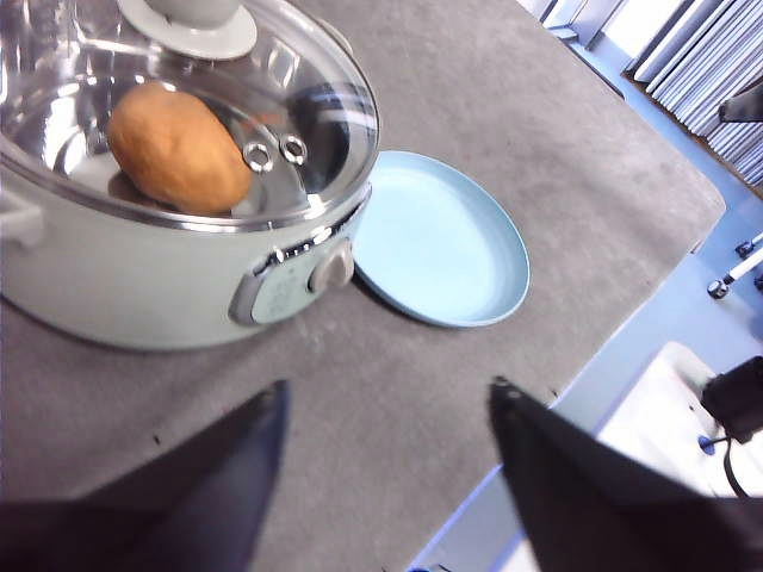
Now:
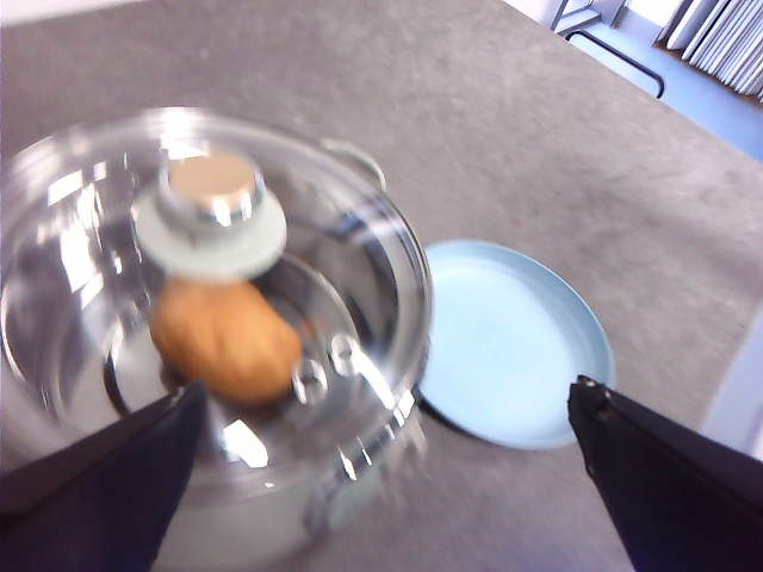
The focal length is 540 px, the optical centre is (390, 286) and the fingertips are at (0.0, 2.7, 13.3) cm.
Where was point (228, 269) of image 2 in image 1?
[196, 51]
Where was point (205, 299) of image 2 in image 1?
[167, 105]
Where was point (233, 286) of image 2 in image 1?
[196, 101]
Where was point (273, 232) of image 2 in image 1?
[244, 37]
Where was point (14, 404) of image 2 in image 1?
out of view
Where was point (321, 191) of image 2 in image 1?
[301, 62]
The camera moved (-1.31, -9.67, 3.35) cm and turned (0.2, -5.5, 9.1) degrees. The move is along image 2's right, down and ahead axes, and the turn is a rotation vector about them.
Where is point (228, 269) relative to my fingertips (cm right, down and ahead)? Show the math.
Match in image 1: (196, 51)
Lens distortion: small
Without the rotation = (196, 51) rotated by (-0.2, 5.5, -9.1) degrees = (220, 89)
Disparity in y = 89 - 269 = -180 px
Pixels from centre = 89 - 286 = -197 px
Depth = (focal length × move down - pixels from centre × move ahead) / disparity = (540 × (-9.67) - (-197) × 3.35) / (-180) = (-5221.8 - (-659.95)) / (-180) = -4561.85 / (-180) = 25.3 cm
Right of the camera = (x - centre x) × depth / focal length = (228 - 390) × 25.3 / 540 = -7.6 cm
Down from the camera = (y - centre y) × depth / focal length = (269 - 286) × 25.3 / 540 = -0.8 cm
From the fingertips = (right, down, depth) - fingertips = (-7.6, -0.8, 25.3) - (0.0, 2.7, 13.3) = (-7.6, -3.5, 12.0) cm
Between the fingers? no
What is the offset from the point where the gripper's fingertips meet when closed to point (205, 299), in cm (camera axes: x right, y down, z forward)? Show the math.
Match in image 1: (167, 105)
Lens distortion: small
Without the rotation = (167, 105) rotated by (-0.2, 5.5, -9.1) degrees = (201, 146)
Disparity in y = 146 - 299 = -153 px
Pixels from centre = 146 - 286 = -140 px
Depth = (focal length × move down - pixels from centre × move ahead) / disparity = (540 × (-9.67) - (-140) × 3.35) / (-153) = (-5221.8 - (-469)) / (-153) = -4752.8 / (-153) = 31.1 cm
Right of the camera = (x - centre x) × depth / focal length = (205 - 390) × 31.1 / 540 = -10.7 cm
Down from the camera = (y - centre y) × depth / focal length = (299 - 286) × 31.1 / 540 = 0.7 cm
From the fingertips = (right, down, depth) - fingertips = (-10.7, 0.7, 31.1) - (0.0, 2.7, 13.3) = (-10.7, -2.0, 17.8) cm
Between the fingers? no
